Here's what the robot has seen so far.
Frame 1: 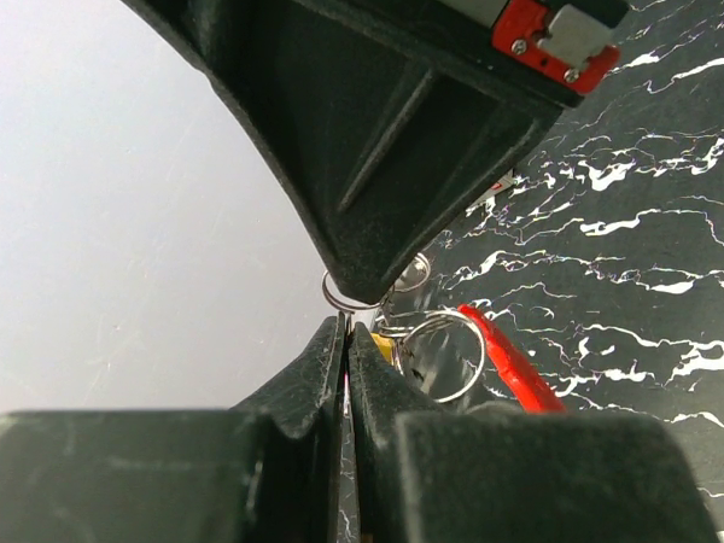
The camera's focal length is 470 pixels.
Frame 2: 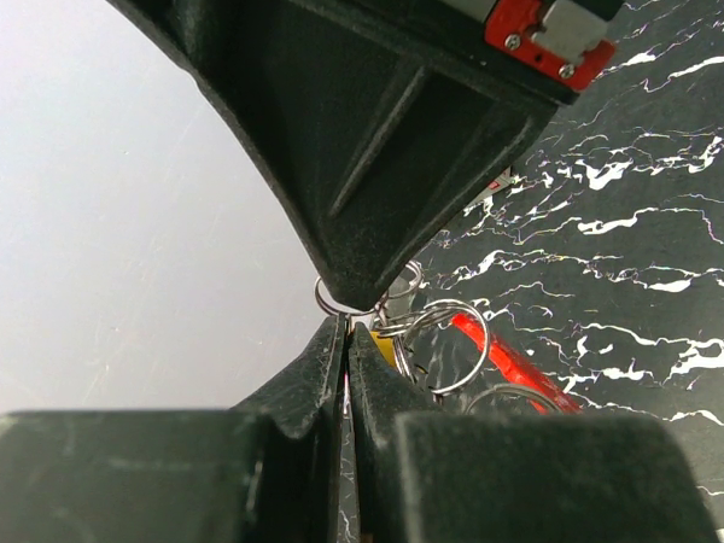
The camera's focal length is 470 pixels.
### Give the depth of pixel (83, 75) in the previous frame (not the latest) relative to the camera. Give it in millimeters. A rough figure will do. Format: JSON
{"answer_mm": 510}

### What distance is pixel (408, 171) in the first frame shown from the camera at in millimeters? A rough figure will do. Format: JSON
{"answer_mm": 108}

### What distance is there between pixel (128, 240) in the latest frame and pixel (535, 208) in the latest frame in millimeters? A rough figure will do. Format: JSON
{"answer_mm": 444}

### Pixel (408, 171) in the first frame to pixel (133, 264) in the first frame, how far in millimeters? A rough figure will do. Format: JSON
{"answer_mm": 502}

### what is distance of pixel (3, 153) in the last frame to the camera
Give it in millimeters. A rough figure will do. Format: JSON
{"answer_mm": 473}

